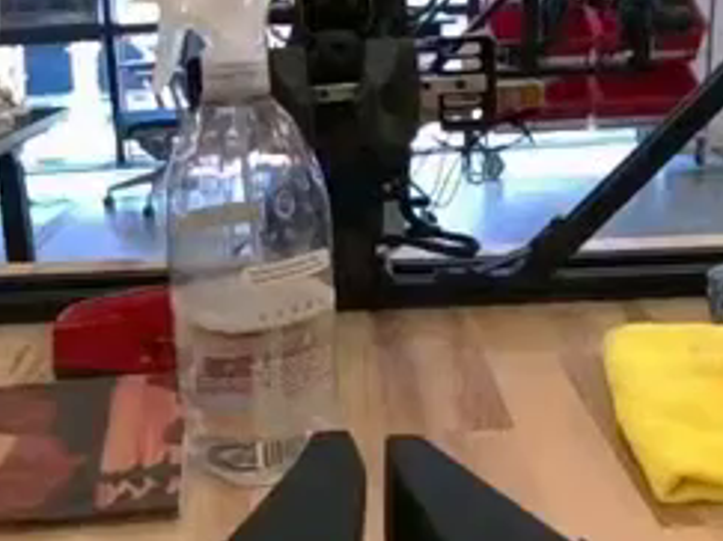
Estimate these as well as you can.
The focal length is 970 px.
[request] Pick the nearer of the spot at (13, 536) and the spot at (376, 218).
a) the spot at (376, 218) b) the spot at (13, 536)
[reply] b
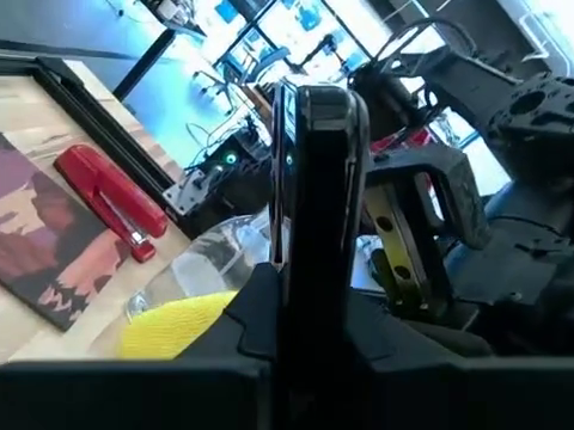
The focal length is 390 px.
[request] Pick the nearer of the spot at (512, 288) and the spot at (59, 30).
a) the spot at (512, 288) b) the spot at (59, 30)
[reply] a
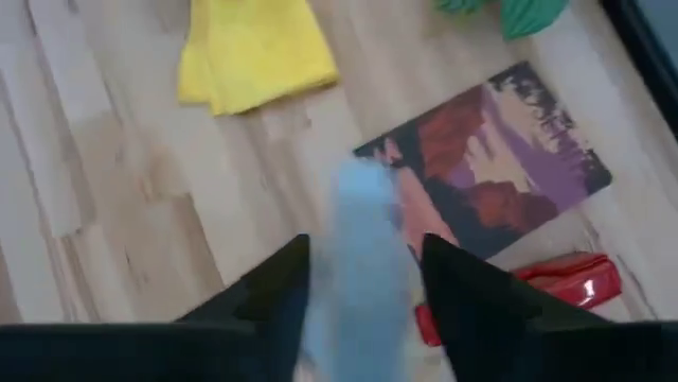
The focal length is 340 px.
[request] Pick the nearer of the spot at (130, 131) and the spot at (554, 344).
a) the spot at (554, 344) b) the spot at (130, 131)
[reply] a
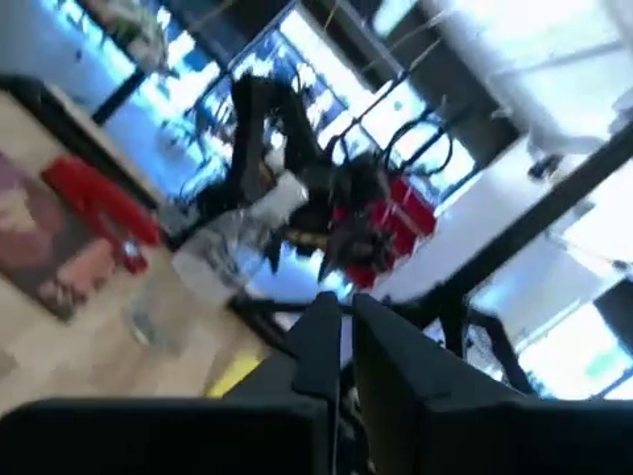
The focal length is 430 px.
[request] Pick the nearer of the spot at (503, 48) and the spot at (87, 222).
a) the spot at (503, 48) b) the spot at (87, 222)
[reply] b
